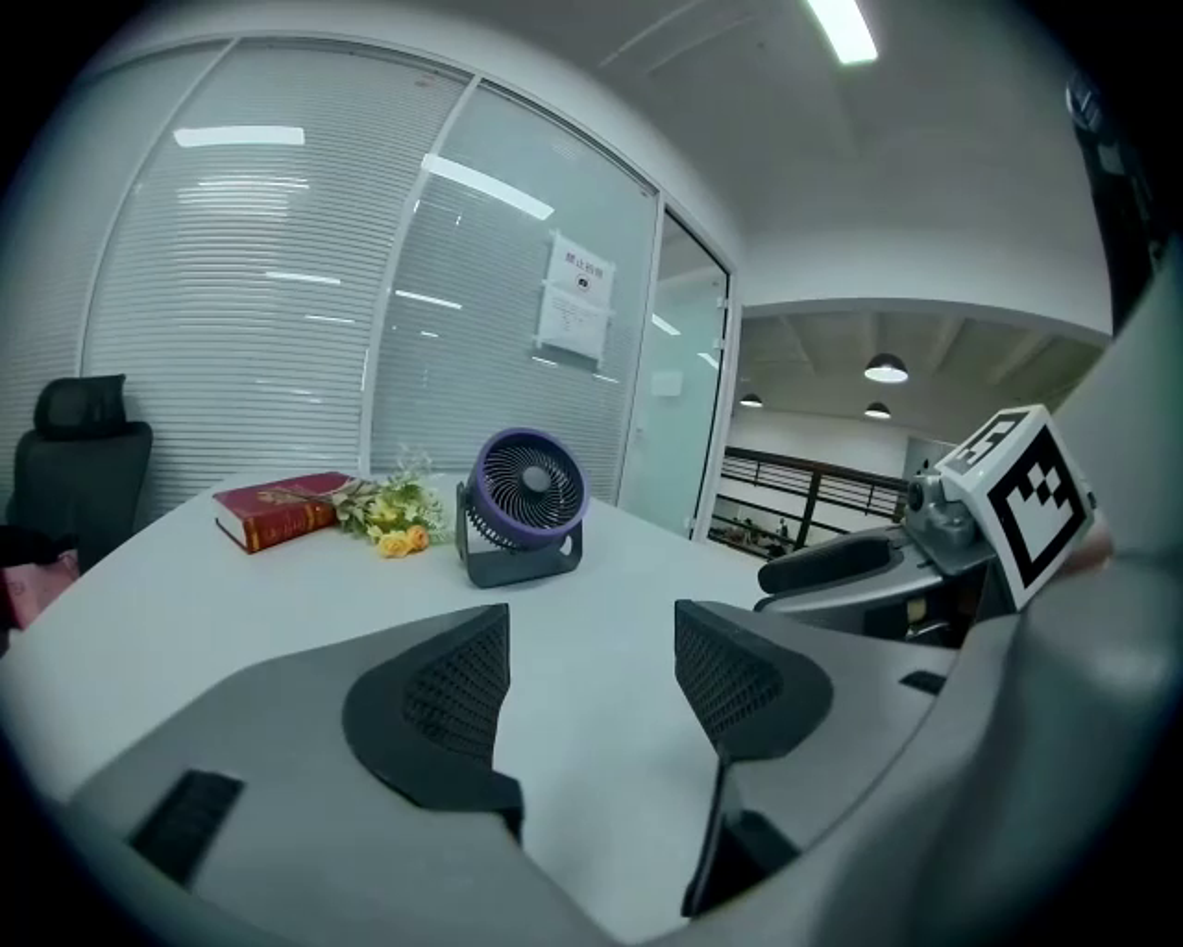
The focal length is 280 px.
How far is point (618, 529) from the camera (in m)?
0.59
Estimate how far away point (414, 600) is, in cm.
26.3
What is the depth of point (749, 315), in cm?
203.1
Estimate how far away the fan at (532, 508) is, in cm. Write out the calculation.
True span ≈ 15.7 cm
Edge pixels: (457, 508), (585, 508)
Apparent span = 585 − 457 = 128 px
Depth = focal length × true span ÷ apparent span = 280 × 15.7 ÷ 128 = 34.3 cm
